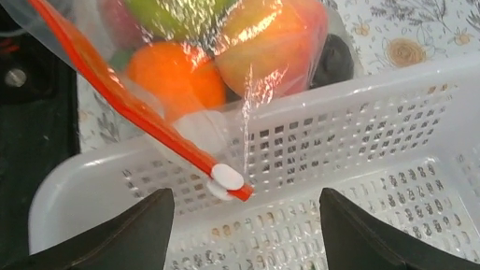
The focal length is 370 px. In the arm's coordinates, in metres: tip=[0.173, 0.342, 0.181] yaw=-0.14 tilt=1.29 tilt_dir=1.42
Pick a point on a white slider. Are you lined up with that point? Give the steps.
White slider: pixel (227, 181)
Where the gripper would land if lowered straight down: (240, 255)
Gap right in the picture ≈ -0.008 m
Gap up in the picture ≈ 0.011 m
Picture right, in the arm's axes = (cos(yaw), sin(yaw)) = (cos(-0.14), sin(-0.14)) = (0.990, -0.140)
Picture up, in the arm's axes = (-sin(yaw), cos(yaw)) = (0.140, 0.990)
Move = gap right × picture right + gap up × picture up = -0.008 × (0.990, -0.140) + 0.011 × (0.140, 0.990) = (-0.006, 0.012) m
Goal = tip + move = (0.173, 0.342) + (-0.006, 0.012) = (0.167, 0.354) m
Distance to move = √((-0.006)² + 0.012²) = 0.013 m
Lined up (within 0.02 m)? 0.013 < 0.02, so yes
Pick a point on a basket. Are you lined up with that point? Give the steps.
Basket: pixel (286, 244)
Where the gripper would land if lowered straight down: (240, 255)
Gap right in the picture ≈ 0.038 m
Gap up in the picture ≈ 0.009 m
Picture right, in the arm's axes = (cos(yaw), sin(yaw)) = (cos(-0.14), sin(-0.14)) = (0.990, -0.140)
Picture up, in the arm's axes = (-sin(yaw), cos(yaw)) = (0.140, 0.990)
Move = gap right × picture right + gap up × picture up = 0.038 × (0.990, -0.140) + 0.009 × (0.140, 0.990) = (0.039, 0.004) m
Goal = tip + move = (0.173, 0.342) + (0.039, 0.004) = (0.212, 0.346) m
Distance to move = √(0.039² + 0.004²) = 0.039 m
Lined up (within 0.02 m)? 0.039 ≥ 0.02, so no
